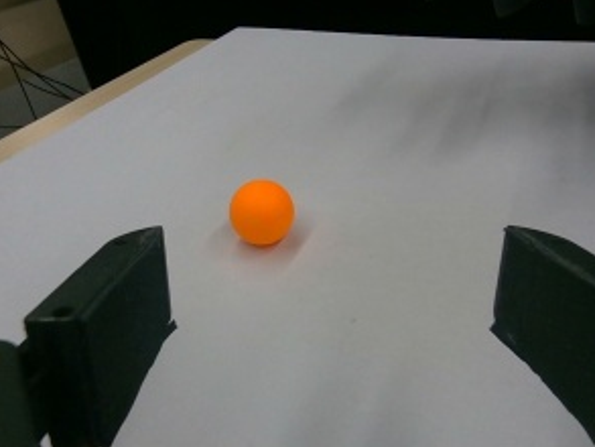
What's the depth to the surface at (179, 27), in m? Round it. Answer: Somewhere near 1.23 m.
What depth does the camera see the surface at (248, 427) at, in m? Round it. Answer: Close to 0.20 m.
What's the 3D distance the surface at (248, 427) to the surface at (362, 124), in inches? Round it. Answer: Around 12 in, point to point.
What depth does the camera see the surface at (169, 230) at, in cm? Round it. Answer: 31 cm, roughly.
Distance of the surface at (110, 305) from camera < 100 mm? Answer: yes
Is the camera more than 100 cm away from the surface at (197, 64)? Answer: no
